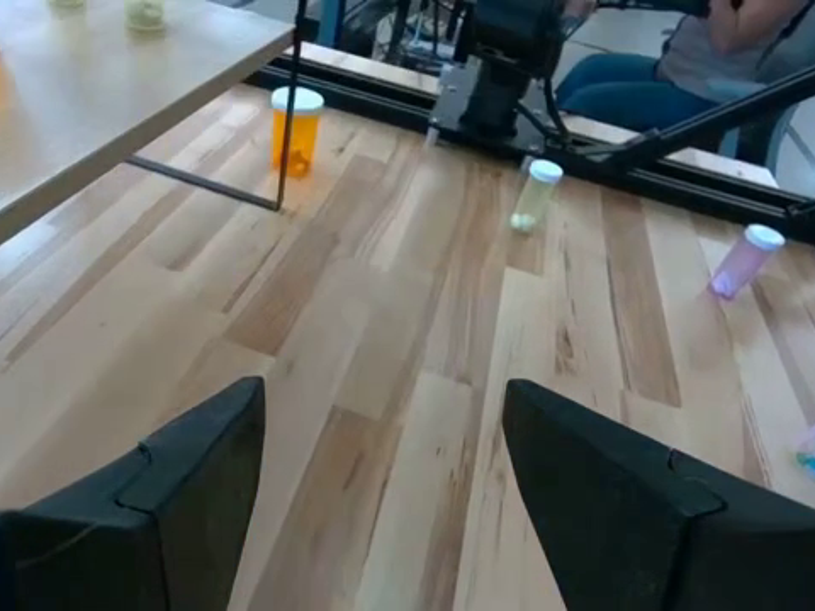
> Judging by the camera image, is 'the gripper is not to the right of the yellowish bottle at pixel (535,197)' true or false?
True
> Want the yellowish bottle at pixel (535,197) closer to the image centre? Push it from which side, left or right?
Right
